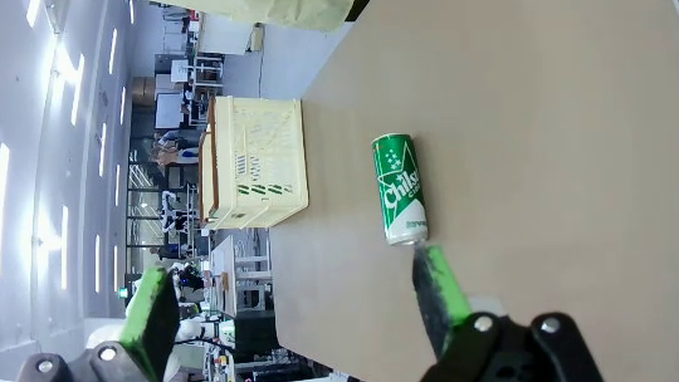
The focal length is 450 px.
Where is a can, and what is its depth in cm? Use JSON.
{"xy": [392, 150], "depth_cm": 54.3}
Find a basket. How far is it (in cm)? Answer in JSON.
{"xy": [253, 180], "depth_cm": 94.4}
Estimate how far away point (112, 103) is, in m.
4.90
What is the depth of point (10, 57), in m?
3.12
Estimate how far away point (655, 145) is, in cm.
24.4
